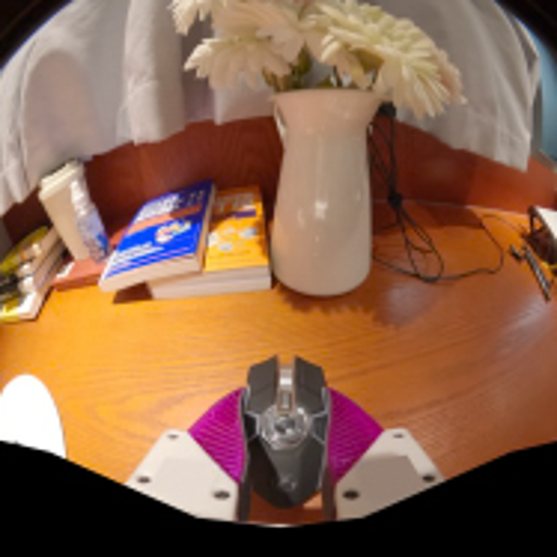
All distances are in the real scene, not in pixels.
distance between point 254,120 and point 153,403:
41.4 cm
Distance (point 358,123, point 144,132):
21.5 cm
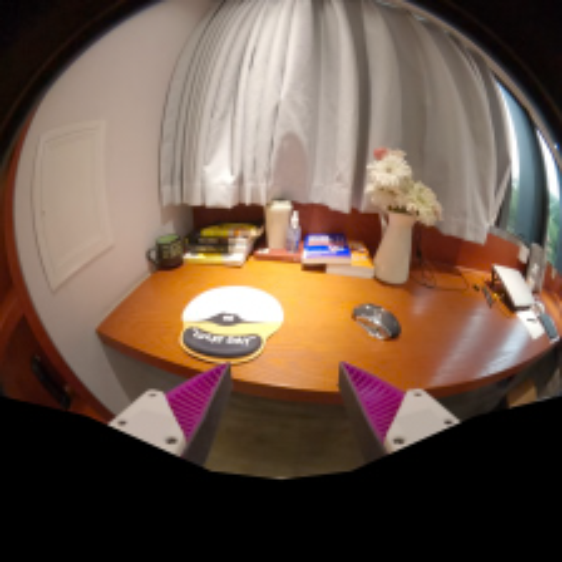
distance between the blue box near 324,252 and the small grey computer mouse near 377,319:
29.7 cm
Distance (the wooden desk near 302,357, the white jug near 279,227):
44.8 cm
